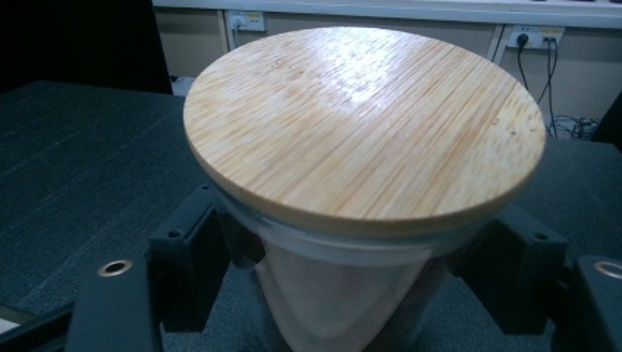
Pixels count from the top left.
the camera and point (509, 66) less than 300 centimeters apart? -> Yes.
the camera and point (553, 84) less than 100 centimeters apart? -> No.
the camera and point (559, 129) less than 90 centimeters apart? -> No.
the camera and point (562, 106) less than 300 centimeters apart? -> Yes.
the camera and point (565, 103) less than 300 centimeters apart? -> Yes.
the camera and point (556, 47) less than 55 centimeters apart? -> No.
